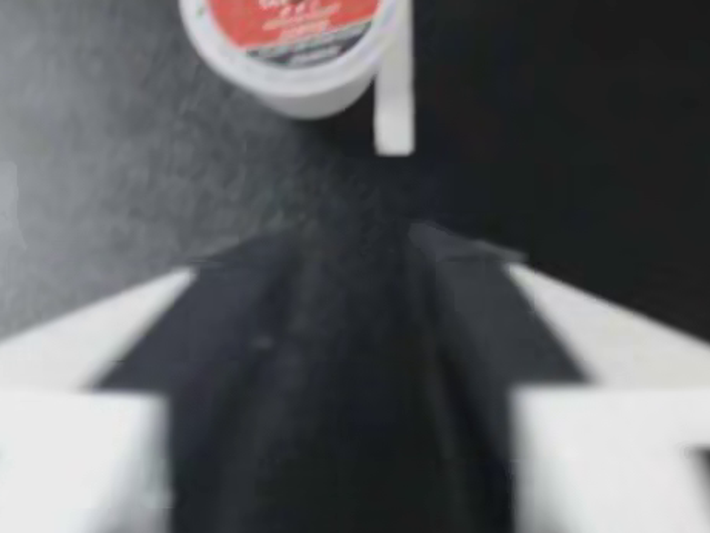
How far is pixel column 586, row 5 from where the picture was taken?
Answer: about 25 cm
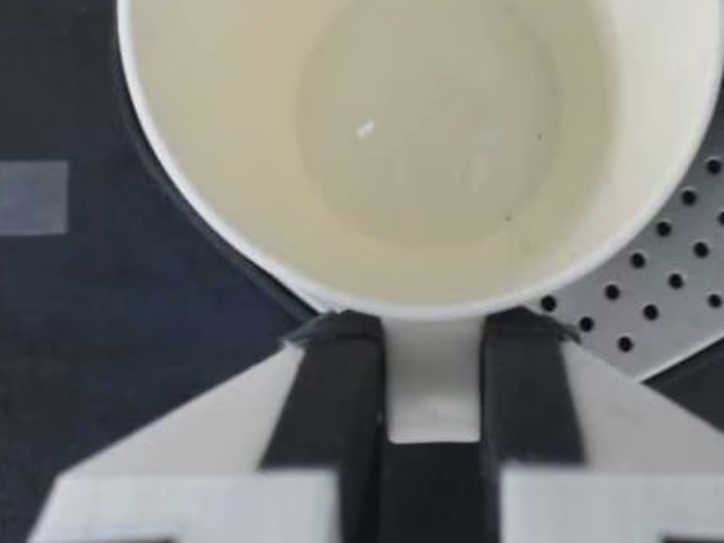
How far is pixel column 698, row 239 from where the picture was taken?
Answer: about 22 cm
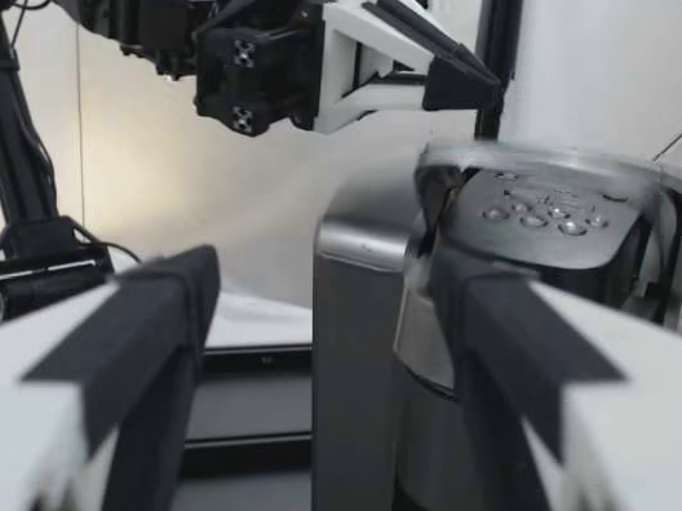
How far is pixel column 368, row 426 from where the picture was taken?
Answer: about 45 cm
